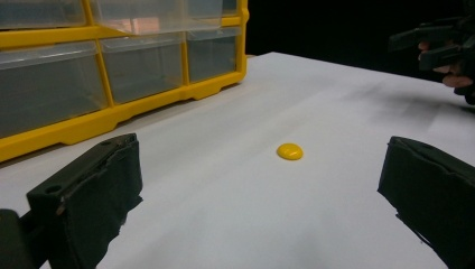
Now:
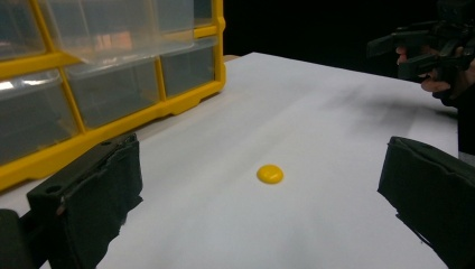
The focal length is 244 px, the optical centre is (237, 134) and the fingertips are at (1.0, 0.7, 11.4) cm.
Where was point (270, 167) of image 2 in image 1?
[290, 145]
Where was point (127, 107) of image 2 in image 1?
[152, 87]
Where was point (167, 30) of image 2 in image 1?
[195, 16]
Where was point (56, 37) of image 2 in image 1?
[96, 10]
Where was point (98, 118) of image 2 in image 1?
[125, 95]
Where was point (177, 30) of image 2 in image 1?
[204, 17]
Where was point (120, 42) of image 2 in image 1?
[150, 24]
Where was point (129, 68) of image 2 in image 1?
[157, 50]
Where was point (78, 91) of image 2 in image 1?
[110, 67]
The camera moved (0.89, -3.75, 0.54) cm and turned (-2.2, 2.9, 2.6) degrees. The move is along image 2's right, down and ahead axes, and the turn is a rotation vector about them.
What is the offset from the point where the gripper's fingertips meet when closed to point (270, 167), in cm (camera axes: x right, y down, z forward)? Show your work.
Match in image 1: (290, 145)
Lens distortion: small
Without the rotation = (290, 145) rotated by (2.2, -2.9, -2.6) degrees = (277, 133)
Parallax in y = 133 - 167 = -34 px
Pixels from centre = 133 - 134 = -1 px
Depth = (focal length * move down - pixels from centre * move ahead) / parallax = (244 * (-3.75) - (-1) * 0.54) / (-34) = (-915 - (-0.54)) / (-34) = -914.46 / (-34) = 26.9 cm
Right of the camera = (x - centre x) * depth / focal length = (270 - 237) * 26.9 / 244 = 3.6 cm
Down from the camera = (y - centre y) * depth / focal length = (167 - 134) * 26.9 / 244 = 3.6 cm
From the fingertips = (right, down, depth) - fingertips = (3.6, 3.6, 26.9) - (1.0, 0.7, 11.4) = (2.6, 2.9, 15.5) cm
Would the fingertips close on that exact spot? no
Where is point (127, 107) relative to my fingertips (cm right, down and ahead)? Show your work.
Match in image 1: (152, 87)
Lens distortion: small
Without the rotation = (152, 87) rotated by (2.2, -2.9, -2.6) degrees = (135, 80)
Parallax in y = 80 - 107 = -27 px
Pixels from centre = 80 - 134 = -54 px
Depth = (focal length * move down - pixels from centre * move ahead) / parallax = (244 * (-3.75) - (-54) * 0.54) / (-27) = (-915 - (-29.16)) / (-27) = -885.84 / (-27) = 32.8 cm
Right of the camera: about -14.9 cm
Down from the camera: about -3.8 cm
From the fingertips = (right, down, depth) - fingertips = (-14.9, -3.8, 32.8) - (1.0, 0.7, 11.4) = (-15.9, -4.5, 21.4) cm
Would the fingertips close on that exact spot? no
